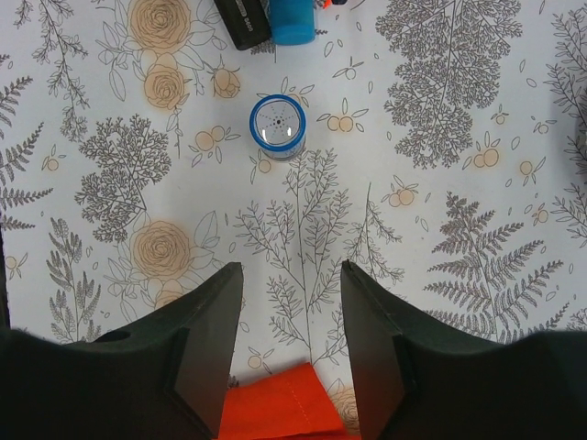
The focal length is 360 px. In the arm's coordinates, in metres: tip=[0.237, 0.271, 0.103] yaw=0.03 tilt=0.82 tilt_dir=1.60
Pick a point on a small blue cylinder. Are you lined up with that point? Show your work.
Small blue cylinder: pixel (290, 16)
Where the gripper would land if lowered vertically: (291, 246)
Gap right in the image ~ -0.001 m
Gap up in the image ~ 0.138 m
Image right, in the arm's axes = (cos(yaw), sin(yaw)) = (cos(0.03), sin(0.03)) = (1.000, 0.030)
Image up, in the arm's axes = (-sin(yaw), cos(yaw)) = (-0.030, 1.000)
Move = gap right * image right + gap up * image up = -0.001 * (1.000, 0.030) + 0.138 * (-0.030, 1.000) = (-0.005, 0.138) m
Goal = tip + move = (0.237, 0.271) + (-0.005, 0.138) = (0.232, 0.409) m
Distance to move = sqrt((-0.005)**2 + 0.138**2) = 0.138 m
Lined up (within 0.02 m)? 0.138 >= 0.02, so no
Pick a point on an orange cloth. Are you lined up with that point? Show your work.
Orange cloth: pixel (288, 405)
Where the gripper would land if lowered vertically: (291, 246)
Gap right in the image ~ -0.002 m
Gap up in the image ~ -0.102 m
Image right, in the arm's axes = (cos(yaw), sin(yaw)) = (cos(0.03), sin(0.03)) = (1.000, 0.030)
Image up, in the arm's axes = (-sin(yaw), cos(yaw)) = (-0.030, 1.000)
Move = gap right * image right + gap up * image up = -0.002 * (1.000, 0.030) + (-0.102) * (-0.030, 1.000) = (0.001, -0.102) m
Goal = tip + move = (0.237, 0.271) + (0.001, -0.102) = (0.238, 0.169) m
Distance to move = sqrt(0.001**2 + (-0.102)**2) = 0.102 m
Lined up (within 0.02 m)? 0.102 >= 0.02, so no
